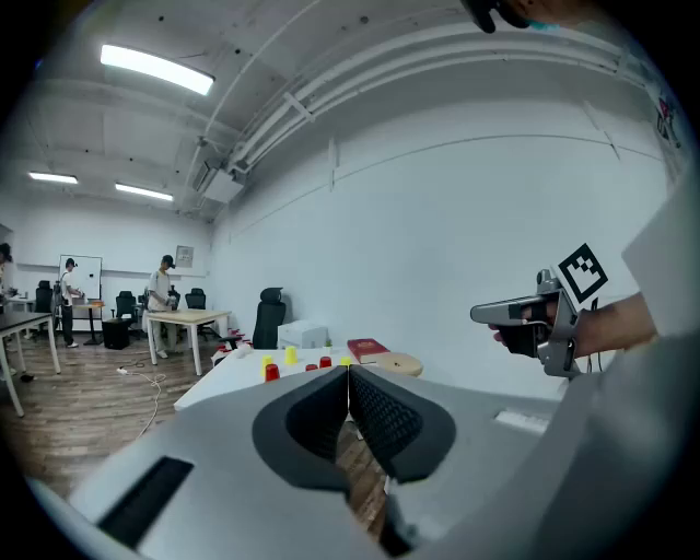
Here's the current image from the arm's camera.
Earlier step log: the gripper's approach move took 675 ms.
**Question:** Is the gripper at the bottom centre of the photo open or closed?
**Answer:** The gripper looks closed, with its two fingertips meeting.

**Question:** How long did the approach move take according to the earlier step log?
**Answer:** The approach move took 675 ms.

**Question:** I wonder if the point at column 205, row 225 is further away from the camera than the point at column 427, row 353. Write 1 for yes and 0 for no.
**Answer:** 1

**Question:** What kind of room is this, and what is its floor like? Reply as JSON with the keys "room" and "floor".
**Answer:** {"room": "office or lab-style workspace", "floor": "wood-look planks"}

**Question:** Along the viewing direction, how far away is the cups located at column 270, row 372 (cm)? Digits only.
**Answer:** 55.4

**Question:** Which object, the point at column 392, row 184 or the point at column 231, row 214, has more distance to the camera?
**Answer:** point at column 231, row 214

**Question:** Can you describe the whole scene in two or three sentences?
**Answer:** A hand-held gripper points toward a white table with small red and yellow cups, a dark red item and a round wooden-looking object on it. On the right, a hand is holding or wearing another gripper device with a black-and-white square marker. In the background, people in caps stand near tables and office chairs in a white-walled room.

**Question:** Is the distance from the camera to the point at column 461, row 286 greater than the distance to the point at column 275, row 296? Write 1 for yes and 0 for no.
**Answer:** 0

